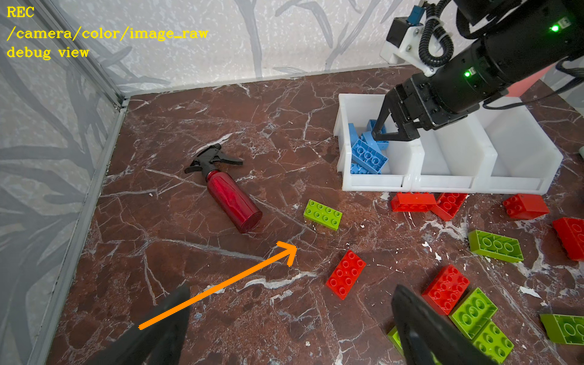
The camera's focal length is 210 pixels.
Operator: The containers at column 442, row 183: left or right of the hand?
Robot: right
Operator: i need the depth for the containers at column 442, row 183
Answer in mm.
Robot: 363
